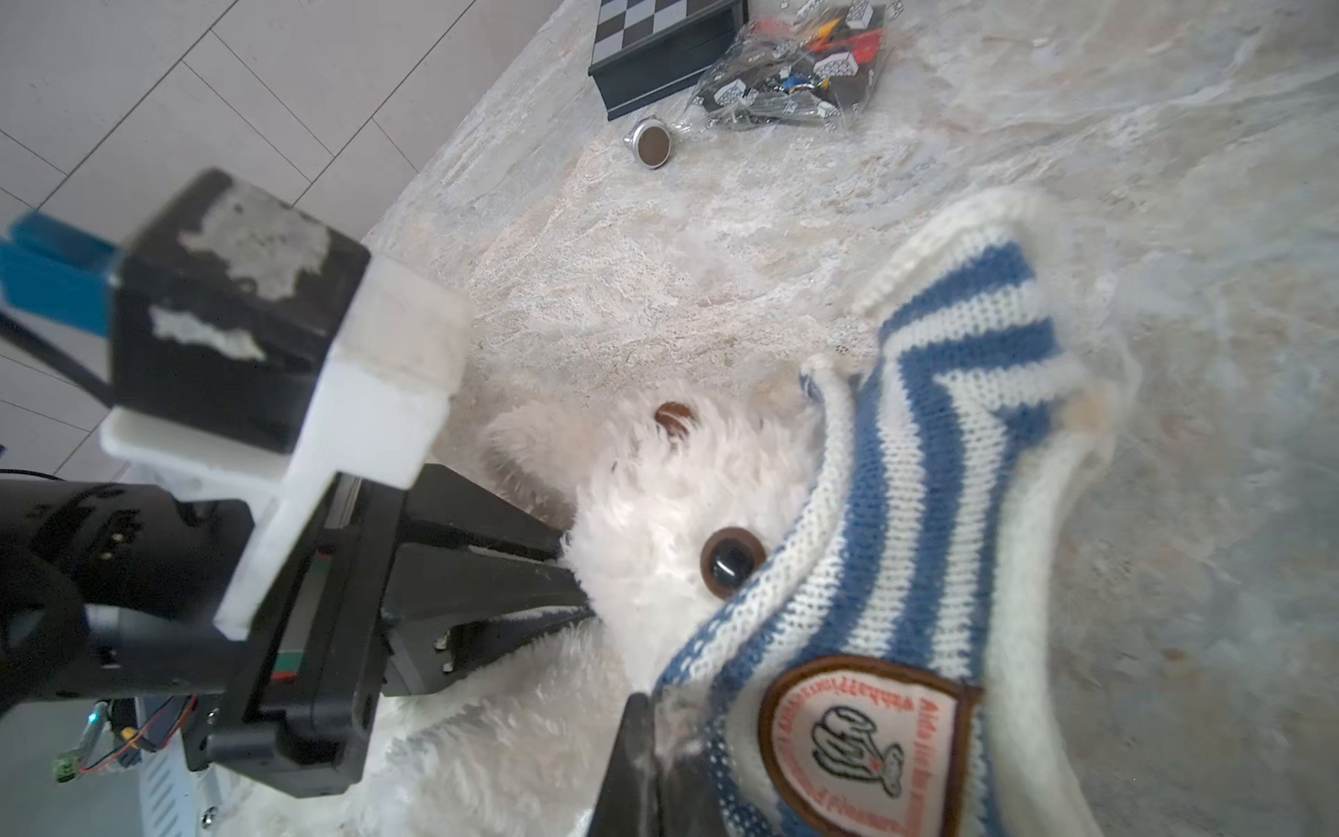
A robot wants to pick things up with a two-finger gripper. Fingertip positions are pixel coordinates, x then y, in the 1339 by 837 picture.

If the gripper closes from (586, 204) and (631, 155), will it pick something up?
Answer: No

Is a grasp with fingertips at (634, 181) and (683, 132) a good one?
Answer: Yes

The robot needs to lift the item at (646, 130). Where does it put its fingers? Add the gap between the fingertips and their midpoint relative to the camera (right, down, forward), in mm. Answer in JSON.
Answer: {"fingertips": [[621, 173], [692, 137]], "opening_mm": 57, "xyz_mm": [8, -207, 355]}

